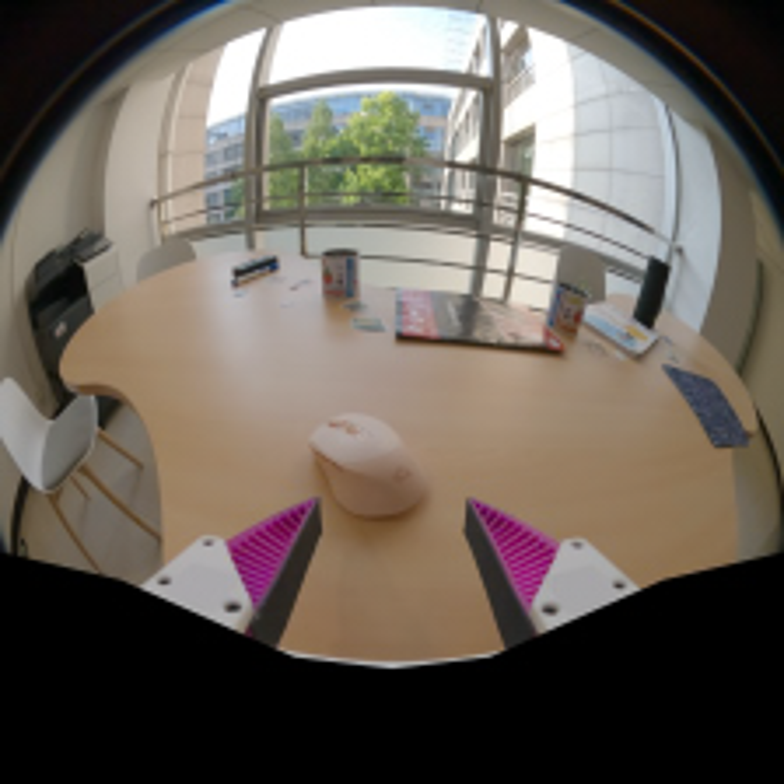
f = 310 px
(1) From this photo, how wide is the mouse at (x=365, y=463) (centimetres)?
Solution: 6.6
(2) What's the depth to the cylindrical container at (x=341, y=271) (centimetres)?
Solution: 52.3
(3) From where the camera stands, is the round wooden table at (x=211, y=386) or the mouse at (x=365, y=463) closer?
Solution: mouse
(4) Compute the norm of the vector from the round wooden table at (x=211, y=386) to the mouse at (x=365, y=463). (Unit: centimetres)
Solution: 24.4
